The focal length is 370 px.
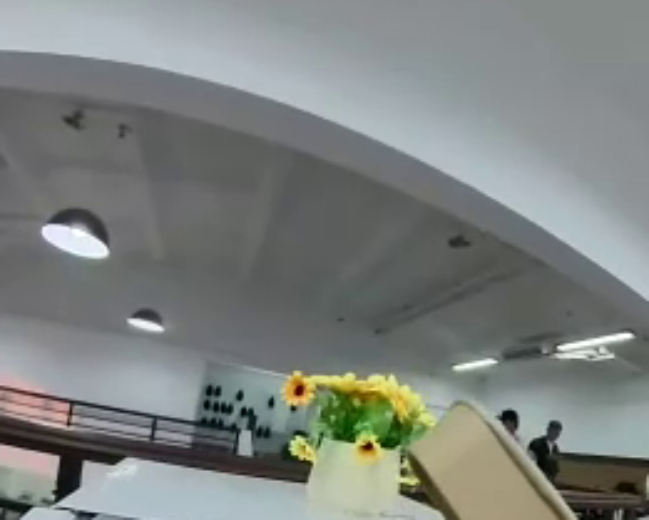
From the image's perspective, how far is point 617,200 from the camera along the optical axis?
5.914 ft

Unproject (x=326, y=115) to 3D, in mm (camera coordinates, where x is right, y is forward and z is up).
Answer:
(2, 1318, 484)

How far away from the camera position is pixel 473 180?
1.434m

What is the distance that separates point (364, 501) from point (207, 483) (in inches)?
7.12

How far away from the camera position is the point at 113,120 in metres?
2.913

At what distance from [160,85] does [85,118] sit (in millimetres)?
2108

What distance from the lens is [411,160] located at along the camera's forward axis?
1.387 metres

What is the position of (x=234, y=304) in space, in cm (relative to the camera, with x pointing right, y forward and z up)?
(-126.3, 535.0, -59.0)

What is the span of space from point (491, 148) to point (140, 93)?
130.7 cm

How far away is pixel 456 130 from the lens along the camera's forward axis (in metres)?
1.487

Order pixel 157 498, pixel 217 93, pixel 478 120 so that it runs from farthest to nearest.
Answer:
pixel 478 120 → pixel 217 93 → pixel 157 498

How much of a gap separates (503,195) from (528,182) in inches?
7.60

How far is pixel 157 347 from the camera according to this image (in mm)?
5454

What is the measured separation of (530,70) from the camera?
1783mm

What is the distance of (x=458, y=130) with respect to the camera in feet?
4.896

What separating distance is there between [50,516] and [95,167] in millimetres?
3828

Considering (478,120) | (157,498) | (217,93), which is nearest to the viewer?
(157,498)

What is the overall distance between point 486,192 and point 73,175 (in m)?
3.601

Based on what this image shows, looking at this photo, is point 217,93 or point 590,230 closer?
point 217,93

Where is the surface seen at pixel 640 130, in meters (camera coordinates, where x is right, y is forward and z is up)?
(2.021, 2.127, 1.048)

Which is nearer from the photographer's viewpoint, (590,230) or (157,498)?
(157,498)

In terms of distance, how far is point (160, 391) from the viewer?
529.6cm
